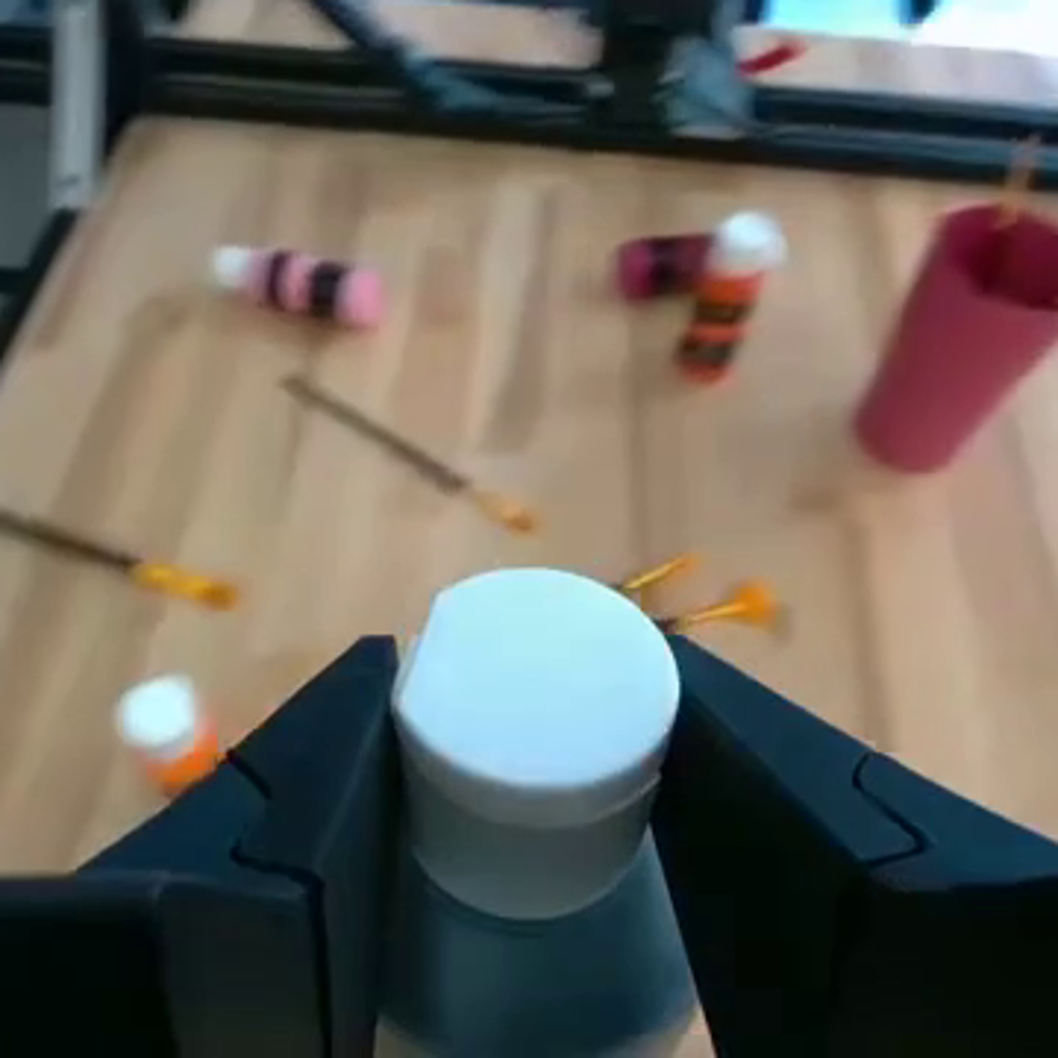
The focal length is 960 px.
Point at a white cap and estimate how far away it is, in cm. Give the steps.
Position in the image: (154, 718)
Edge pixels: (158, 677), (158, 762)
Size in pixels = 762 - 677 = 85 px
Physical size ≈ 3.0 cm
Depth = focal length × physical size / size in pixels = 960 × 3.0 / 85 = 33.9 cm
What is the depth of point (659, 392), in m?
0.559
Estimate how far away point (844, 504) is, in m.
0.517
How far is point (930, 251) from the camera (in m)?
0.446
